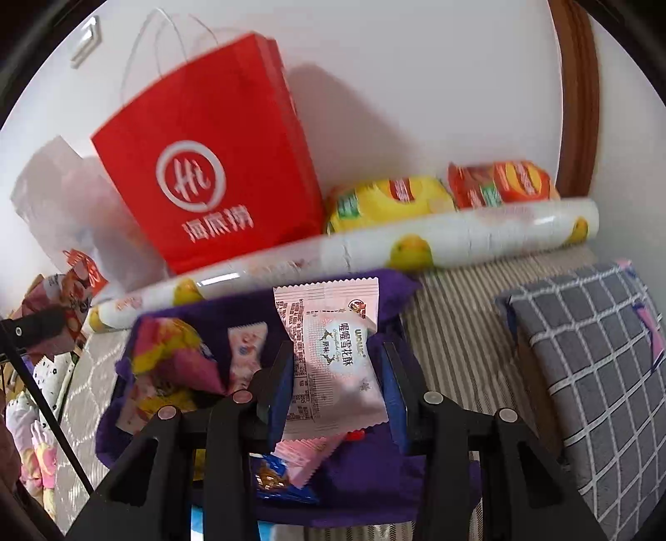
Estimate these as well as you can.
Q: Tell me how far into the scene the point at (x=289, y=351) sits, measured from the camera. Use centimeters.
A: 10.7
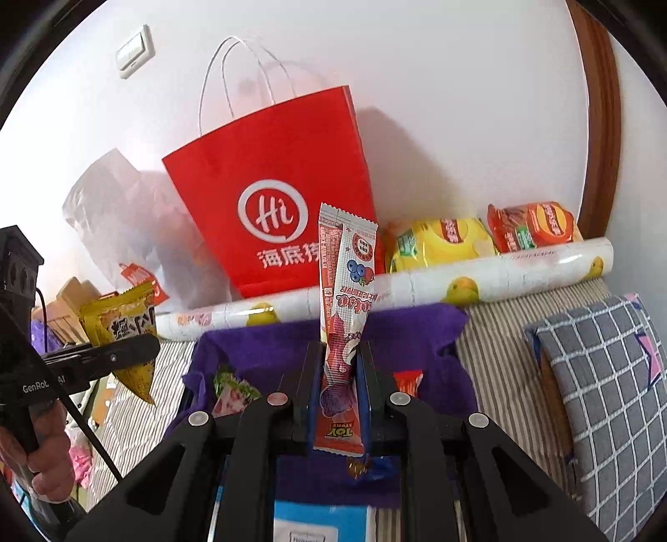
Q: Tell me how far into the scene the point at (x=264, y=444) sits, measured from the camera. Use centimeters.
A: 5.8
